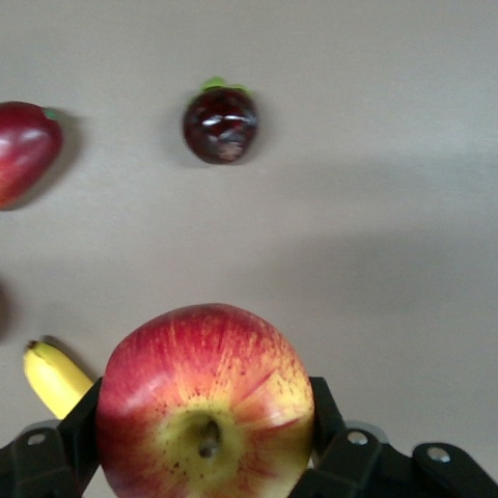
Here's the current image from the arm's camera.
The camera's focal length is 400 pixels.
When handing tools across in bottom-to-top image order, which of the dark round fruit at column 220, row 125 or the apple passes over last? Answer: The dark round fruit
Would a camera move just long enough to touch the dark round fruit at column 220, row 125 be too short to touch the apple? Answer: No
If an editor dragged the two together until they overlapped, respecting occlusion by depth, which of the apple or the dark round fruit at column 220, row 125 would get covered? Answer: The dark round fruit
